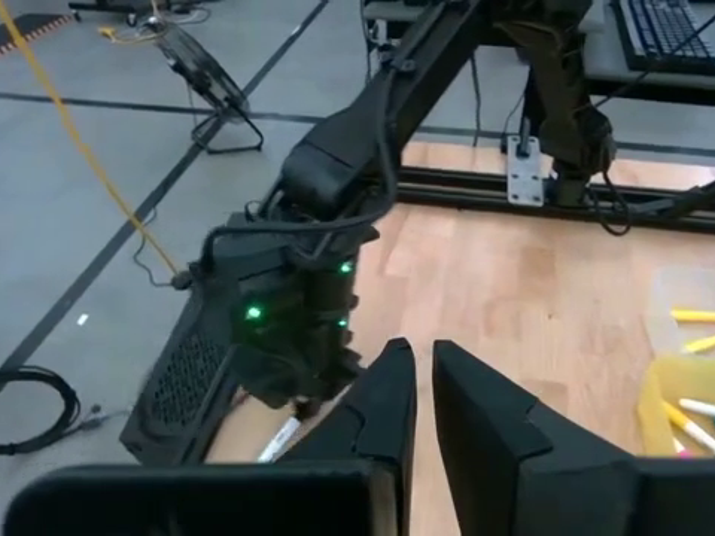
What's the range from the camera to the spot at pixel (516,356)? Roughly is fine.
540 millimetres
the depth at the spot at pixel (693,444)? Roughly is fine.
453 millimetres
Is the spot at pixel (450,255) farther from the camera than the spot at pixel (355,43), or is it the other way around?
the spot at pixel (355,43)
Could you check which is nearer to the camera, the spot at pixel (285,27) or the spot at pixel (617,300)?
the spot at pixel (617,300)
